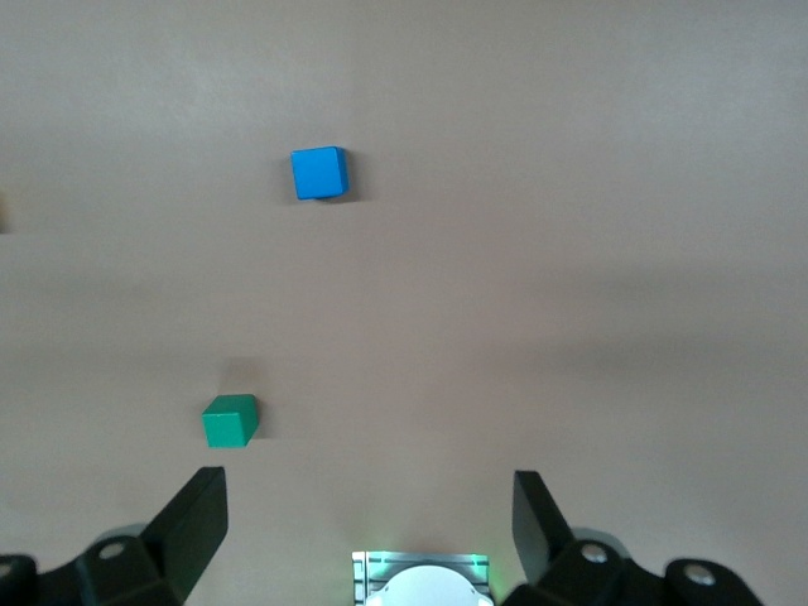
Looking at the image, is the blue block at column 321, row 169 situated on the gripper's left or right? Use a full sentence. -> Aligning the TCP with the blue block at column 321, row 169 requires a shift to the left.
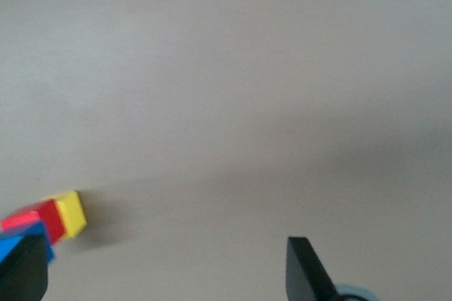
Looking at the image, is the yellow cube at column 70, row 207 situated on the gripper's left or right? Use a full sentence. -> Aligning the TCP with the yellow cube at column 70, row 207 requires a shift to the left.
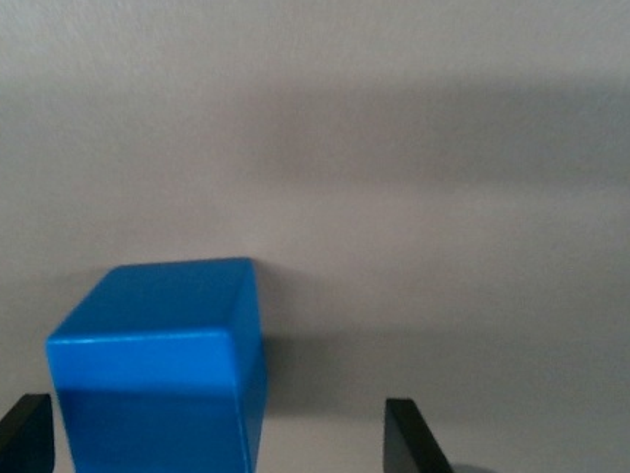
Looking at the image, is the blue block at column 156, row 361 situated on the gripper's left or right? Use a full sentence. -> Aligning the TCP with the blue block at column 156, row 361 requires a shift to the left.
